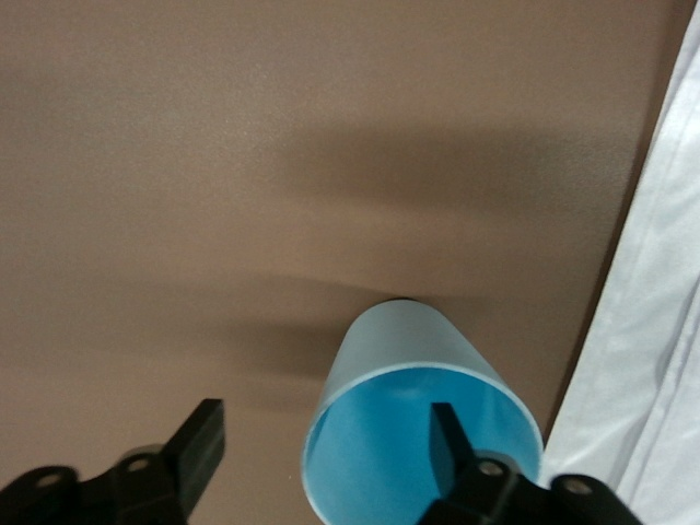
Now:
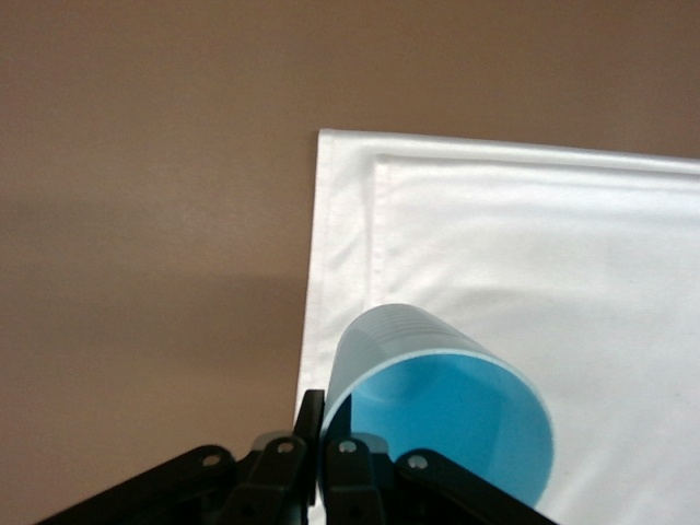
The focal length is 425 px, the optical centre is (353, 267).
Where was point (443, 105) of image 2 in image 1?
out of view
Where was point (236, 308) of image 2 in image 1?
[489, 280]
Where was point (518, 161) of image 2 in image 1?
out of view
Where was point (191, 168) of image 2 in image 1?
[450, 31]
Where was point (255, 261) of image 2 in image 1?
[534, 206]
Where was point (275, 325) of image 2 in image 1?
[546, 308]
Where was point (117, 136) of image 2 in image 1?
out of view
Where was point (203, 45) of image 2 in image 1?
out of view
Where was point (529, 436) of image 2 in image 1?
moved
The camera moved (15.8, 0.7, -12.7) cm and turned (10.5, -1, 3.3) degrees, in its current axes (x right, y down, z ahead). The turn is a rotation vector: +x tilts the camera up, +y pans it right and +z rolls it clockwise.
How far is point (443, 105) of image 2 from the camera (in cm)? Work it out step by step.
Same point in image 1: out of view, so can't triangulate
Estimated depth ≈ 30.4 cm
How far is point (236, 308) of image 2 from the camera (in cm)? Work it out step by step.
Same point in image 1: (489, 280)
Lens distortion: small
With the camera's turn undone = (489, 280) rotated by (-10.5, 1, -3.3) degrees = (503, 351)
Shift in x = 503 - 236 = 267 px
Pixels from centre = 503 - 353 = 150 px
Depth = (focal length * move right - pixels from centre * move ahead) / shift = (425 * 15.8 - 150 * (-12.7)) / 267 = (6715 - (-1905)) / 267 = 8620 / 267 = 32.3 cm
